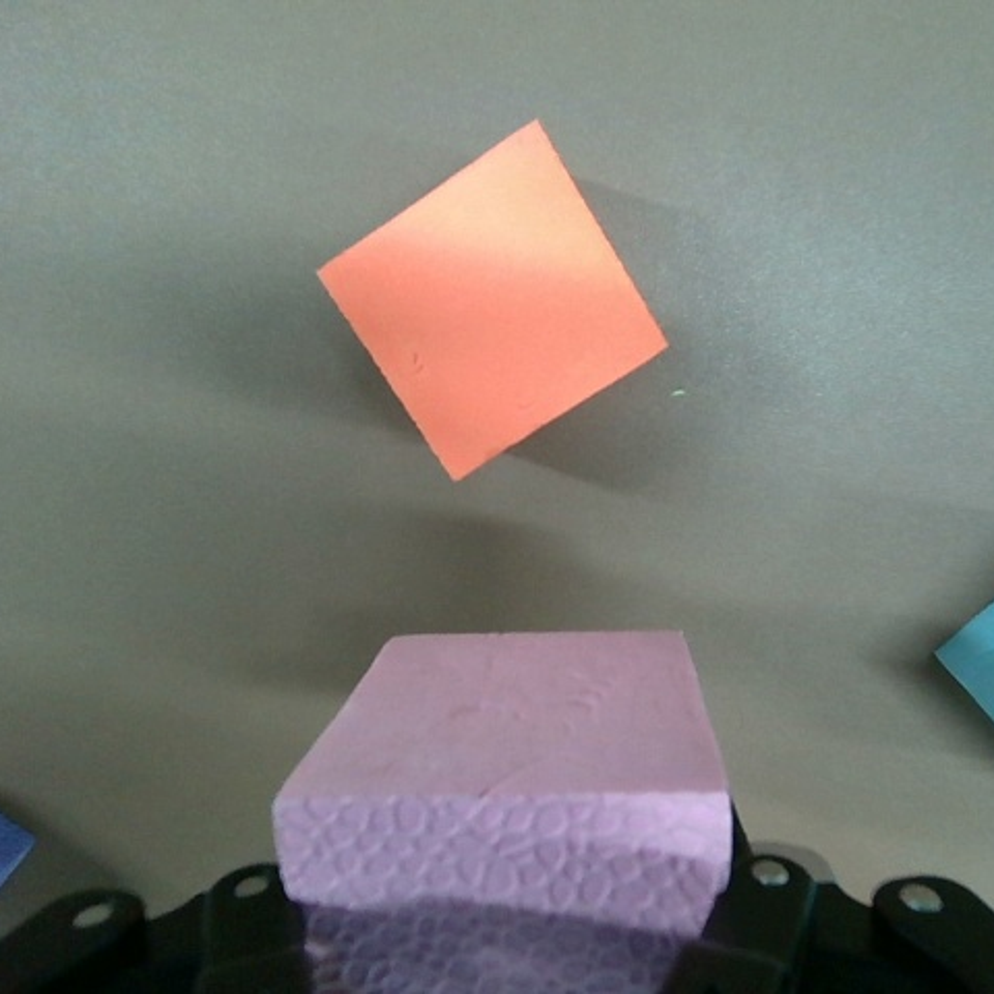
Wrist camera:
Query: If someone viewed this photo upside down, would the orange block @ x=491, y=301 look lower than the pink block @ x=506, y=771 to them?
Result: Yes.
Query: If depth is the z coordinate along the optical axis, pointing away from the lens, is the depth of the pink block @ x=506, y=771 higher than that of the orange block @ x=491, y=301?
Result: No.
